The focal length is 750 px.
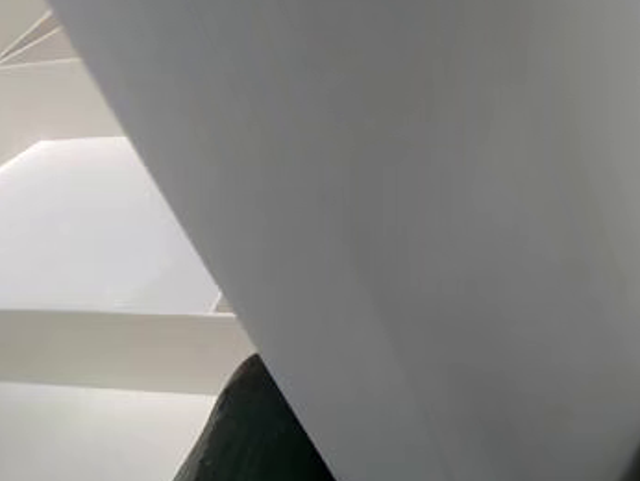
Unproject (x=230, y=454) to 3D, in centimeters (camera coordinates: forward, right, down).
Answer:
(6.5, -0.7, 1.8)

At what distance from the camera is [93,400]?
21.5 centimetres

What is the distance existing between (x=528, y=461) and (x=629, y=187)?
0.023m

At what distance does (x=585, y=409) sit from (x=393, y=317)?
18mm

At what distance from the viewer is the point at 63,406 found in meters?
0.217

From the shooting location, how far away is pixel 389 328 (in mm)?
54

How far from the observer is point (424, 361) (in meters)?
0.054

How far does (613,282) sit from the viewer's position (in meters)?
0.053

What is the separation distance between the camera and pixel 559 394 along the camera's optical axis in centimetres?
5.5

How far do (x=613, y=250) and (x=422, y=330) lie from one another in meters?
0.015

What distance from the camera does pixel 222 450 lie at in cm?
6.6

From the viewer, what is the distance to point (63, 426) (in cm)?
21.1

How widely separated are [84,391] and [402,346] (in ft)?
0.599

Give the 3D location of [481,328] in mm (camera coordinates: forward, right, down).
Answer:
(53, 12, 6)

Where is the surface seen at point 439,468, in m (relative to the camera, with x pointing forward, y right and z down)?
(0.060, 0.010, 0.018)

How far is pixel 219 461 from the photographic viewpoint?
2.56 inches
